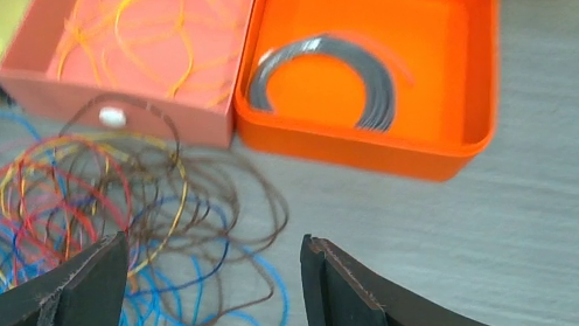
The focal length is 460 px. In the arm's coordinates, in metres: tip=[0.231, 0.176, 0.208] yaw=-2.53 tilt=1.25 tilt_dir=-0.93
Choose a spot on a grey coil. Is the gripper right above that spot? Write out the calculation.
Grey coil: pixel (378, 113)
Going straight down, the gripper lands at: (245, 319)
Offset right in the image ≈ 0.111 m
Offset up in the image ≈ 0.162 m
Image right, in the arm's axes = (cos(yaw), sin(yaw)) = (cos(-2.53), sin(-2.53)) = (-0.819, -0.574)
Image up, in the arm's axes = (-sin(yaw), cos(yaw)) = (0.574, -0.819)
Move = offset right × image right + offset up × image up = 0.111 × (-0.819, -0.574) + 0.162 × (0.574, -0.819) = (0.002, -0.196) m
Target = tip + move = (0.231, 0.176) + (0.002, -0.196) = (0.233, -0.020) m
Length of the move = √(0.002² + (-0.196)²) = 0.196 m
Lined up (within 0.02 m)? 0.196 ≥ 0.02, so no
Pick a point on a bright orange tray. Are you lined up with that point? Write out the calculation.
Bright orange tray: pixel (417, 6)
Going straight down, the gripper lands at: (245, 319)
Offset right in the image ≈ 0.162 m
Offset up in the image ≈ 0.277 m
Image right, in the arm's axes = (cos(yaw), sin(yaw)) = (cos(-2.53), sin(-2.53)) = (-0.819, -0.574)
Image up, in the arm's axes = (-sin(yaw), cos(yaw)) = (0.574, -0.819)
Move = offset right × image right + offset up × image up = 0.162 × (-0.819, -0.574) + 0.277 × (0.574, -0.819) = (0.026, -0.320) m
Target = tip + move = (0.231, 0.176) + (0.026, -0.320) = (0.257, -0.144) m
Length of the move = √(0.026² + (-0.320)²) = 0.321 m
Lined up (within 0.02 m)? 0.321 ≥ 0.02, so no
